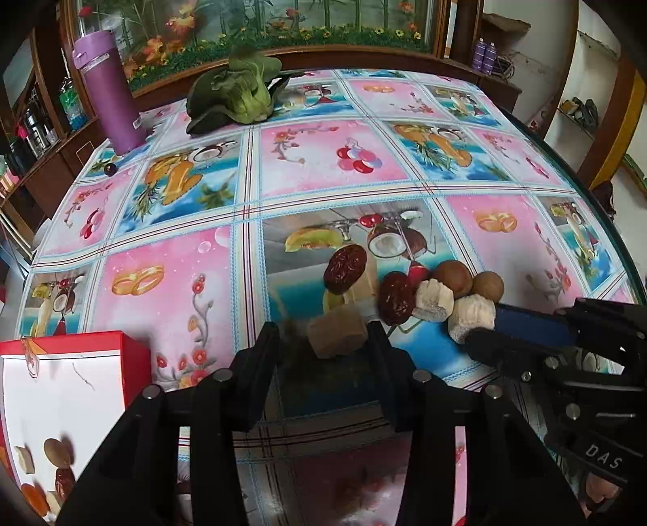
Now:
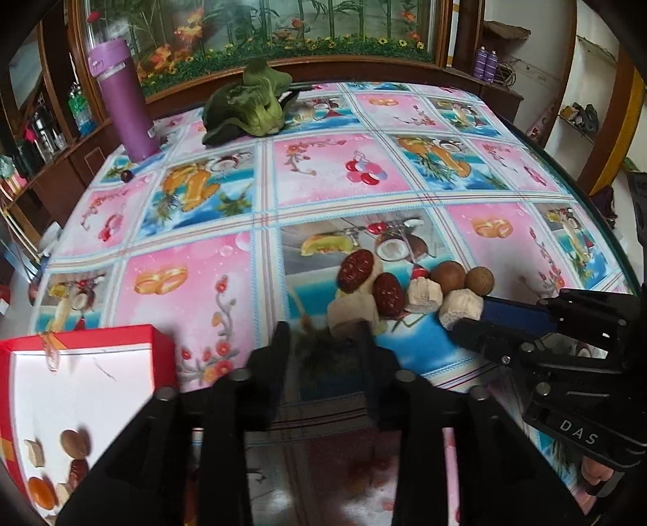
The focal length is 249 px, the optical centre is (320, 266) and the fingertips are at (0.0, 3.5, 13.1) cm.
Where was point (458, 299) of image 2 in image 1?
[469, 307]
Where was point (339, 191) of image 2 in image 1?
[330, 180]
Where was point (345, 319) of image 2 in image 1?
[333, 325]
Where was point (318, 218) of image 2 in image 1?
[304, 209]
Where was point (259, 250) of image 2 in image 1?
[239, 246]
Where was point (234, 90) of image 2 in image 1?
[219, 76]
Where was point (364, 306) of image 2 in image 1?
[353, 310]
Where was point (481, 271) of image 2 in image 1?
[491, 277]
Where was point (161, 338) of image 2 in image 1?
[134, 345]
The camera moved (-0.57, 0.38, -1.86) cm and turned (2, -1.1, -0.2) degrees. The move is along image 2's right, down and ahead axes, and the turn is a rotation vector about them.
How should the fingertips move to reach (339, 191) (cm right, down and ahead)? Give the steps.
Same point in image 1: (330, 180)
Lens distortion: small
With the camera's turn undone = (330, 180) rotated by (-2, 1.1, 0.2) degrees = (335, 190)
Shift in x = 335 - 339 = -4 px, too small to triangulate
Depth ≈ 21.6 cm
Right of the camera ≈ 1.7 cm
Down from the camera ≈ -6.8 cm
Offset = (right, down, depth) - fingertips = (1.7, -6.8, 21.6) - (0.0, 3.5, 13.1) = (1.7, -10.3, 8.5) cm
Would closing now pinch that exact spot? no
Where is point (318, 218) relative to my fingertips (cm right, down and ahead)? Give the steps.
Same point in image 1: (304, 209)
Lens distortion: small
With the camera's turn undone = (304, 209) rotated by (-2, 1.1, 0.2) degrees = (309, 218)
Shift in x = 309 - 318 = -9 px, too small to triangulate
Depth ≈ 19.7 cm
Right of the camera = (x - centre x) × depth / focal length = (318 - 320) × 19.7 / 249 = -0.2 cm
Down from the camera = (y - centre y) × depth / focal length = (218 - 266) × 19.7 / 249 = -3.8 cm
Offset = (right, down, depth) - fingertips = (-0.2, -3.8, 19.7) - (0.0, 3.5, 13.1) = (-0.2, -7.3, 6.6) cm
Would closing now pinch that exact spot? no
